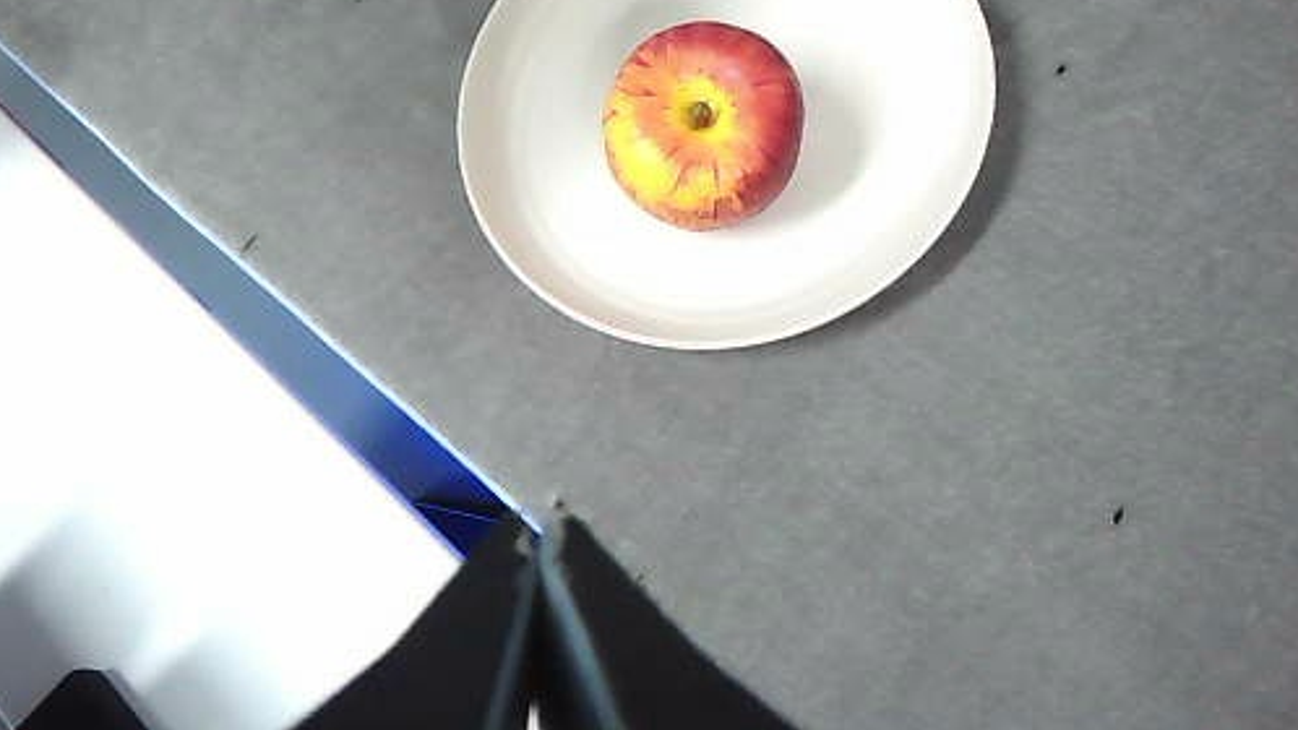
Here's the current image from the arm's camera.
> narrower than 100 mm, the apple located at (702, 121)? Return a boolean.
True
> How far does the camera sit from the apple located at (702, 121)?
About 15.8 in.
